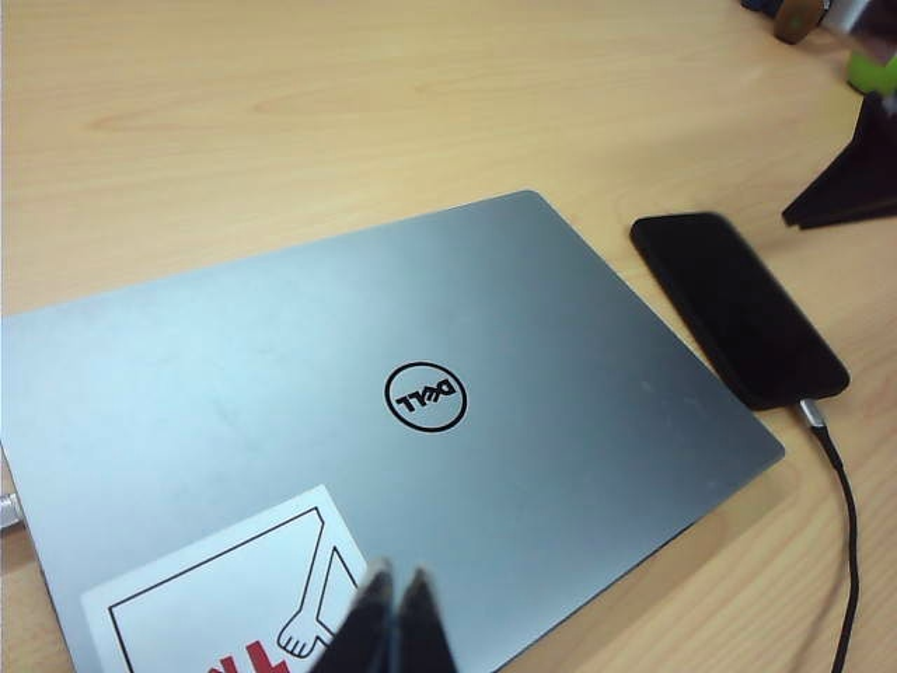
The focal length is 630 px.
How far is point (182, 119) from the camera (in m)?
0.424
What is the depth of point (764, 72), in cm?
73.3
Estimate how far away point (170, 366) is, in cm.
28.0
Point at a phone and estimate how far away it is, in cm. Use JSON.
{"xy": [761, 344], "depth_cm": 40.5}
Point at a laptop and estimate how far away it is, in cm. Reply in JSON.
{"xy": [446, 379], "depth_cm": 31.3}
